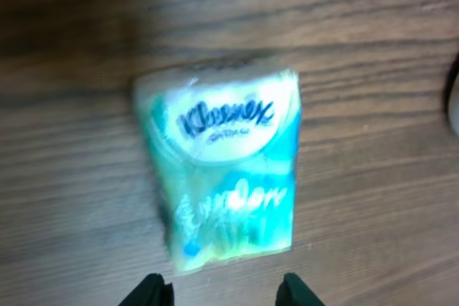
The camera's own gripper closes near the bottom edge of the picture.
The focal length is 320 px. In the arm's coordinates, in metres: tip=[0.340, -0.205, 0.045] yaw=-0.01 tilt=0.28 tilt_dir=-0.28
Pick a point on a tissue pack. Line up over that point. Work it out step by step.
Tissue pack: pixel (222, 166)
Going straight down, the gripper lands at: (192, 238)
Gap right in the picture: about 0.011 m
Gap up in the picture: about 0.027 m
Picture right, in the arm's axes = (cos(yaw), sin(yaw)) = (cos(-0.01), sin(-0.01)) = (1.000, -0.010)
Picture up, in the arm's axes = (-sin(yaw), cos(yaw)) = (0.010, 1.000)
Move = gap right * picture right + gap up * picture up = 0.011 * (1.000, -0.010) + 0.027 * (0.010, 1.000) = (0.011, 0.027) m
Target = tip + move = (0.340, -0.205) + (0.011, 0.027) = (0.351, -0.178) m
Distance to move = sqrt(0.011^2 + 0.027^2) = 0.029 m
Lined up before the move (within 0.02 m)? 0.029 >= 0.02, so no
